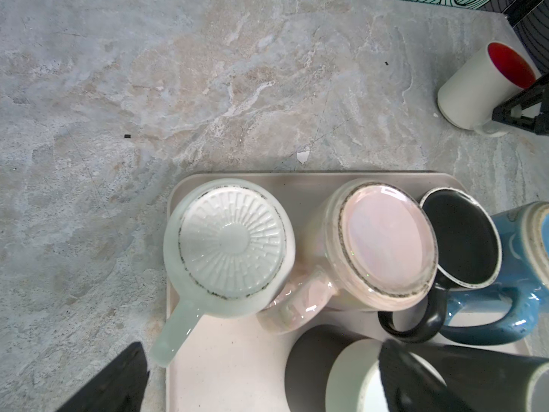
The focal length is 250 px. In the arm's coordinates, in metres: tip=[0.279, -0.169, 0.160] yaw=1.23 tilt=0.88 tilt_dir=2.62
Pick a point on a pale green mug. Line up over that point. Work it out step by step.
Pale green mug: at (229, 244)
Where the gripper would land: (227, 330)
Offset right in the image ~ -0.009 m
Offset up in the image ~ 0.053 m
Image right, in the arm's axes = (cos(yaw), sin(yaw)) = (cos(1.23), sin(1.23)) = (0.334, 0.942)
Image up, in the arm's axes = (-sin(yaw), cos(yaw)) = (-0.942, 0.334)
Move = offset right * image right + offset up * image up = -0.009 * (0.334, 0.942) + 0.053 * (-0.942, 0.334) = (-0.053, 0.009) m
Goal = tip + move = (0.279, -0.169) + (-0.053, 0.009) = (0.226, -0.160) m
Distance to move = sqrt((-0.053)**2 + 0.009**2) = 0.054 m
Already lined up (within 0.02 m)? 0.054 >= 0.02, so no
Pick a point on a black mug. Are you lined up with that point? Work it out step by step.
Black mug: at (460, 236)
Where the gripper would land: (227, 330)
Offset right in the image ~ 0.182 m
Offset up in the image ~ 0.068 m
Image right, in the arm's axes = (cos(yaw), sin(yaw)) = (cos(1.23), sin(1.23)) = (0.334, 0.942)
Image up, in the arm's axes = (-sin(yaw), cos(yaw)) = (-0.942, 0.334)
Move = offset right * image right + offset up * image up = 0.182 * (0.334, 0.942) + 0.068 * (-0.942, 0.334) = (-0.003, 0.194) m
Goal = tip + move = (0.279, -0.169) + (-0.003, 0.194) = (0.276, 0.025) m
Distance to move = sqrt((-0.003)**2 + 0.194**2) = 0.194 m
Lined up (within 0.02 m)? 0.194 >= 0.02, so no
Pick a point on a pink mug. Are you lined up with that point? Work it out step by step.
Pink mug: at (387, 240)
Where the gripper would land: (227, 330)
Offset right in the image ~ 0.096 m
Offset up in the image ~ 0.055 m
Image right, in the arm's axes = (cos(yaw), sin(yaw)) = (cos(1.23), sin(1.23)) = (0.334, 0.942)
Image up, in the arm's axes = (-sin(yaw), cos(yaw)) = (-0.942, 0.334)
Move = offset right * image right + offset up * image up = 0.096 * (0.334, 0.942) + 0.055 * (-0.942, 0.334) = (-0.020, 0.109) m
Goal = tip + move = (0.279, -0.169) + (-0.020, 0.109) = (0.259, -0.060) m
Distance to move = sqrt((-0.020)**2 + 0.109**2) = 0.111 m
Lined up (within 0.02 m)? 0.111 >= 0.02, so no
